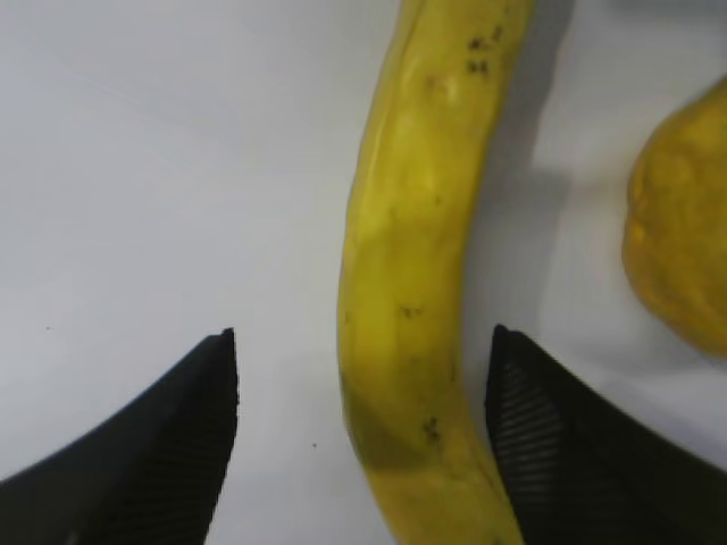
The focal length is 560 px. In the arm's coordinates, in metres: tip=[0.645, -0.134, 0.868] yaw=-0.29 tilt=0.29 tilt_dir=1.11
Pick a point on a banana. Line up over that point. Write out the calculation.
Banana: pixel (433, 476)
Spot straight below the gripper: (356, 344)
Offset right in the image ≈ 0.019 m
Offset up in the image ≈ -0.034 m
Image right, in the arm's axes = (cos(yaw), sin(yaw)) = (cos(-0.29), sin(-0.29)) = (0.958, -0.286)
Image up, in the arm's axes = (-sin(yaw), cos(yaw)) = (0.286, 0.958)
Move = offset right × image right + offset up × image up = 0.019 × (0.958, -0.286) + (-0.034) × (0.286, 0.958) = (0.008, -0.038) m
Target = tip + move = (0.645, -0.134) + (0.008, -0.038) = (0.653, -0.172) m
Length of the move = √(0.008² + (-0.038)²) = 0.039 m
Lined up already (within 0.02 m)? 0.039 ≥ 0.02, so no
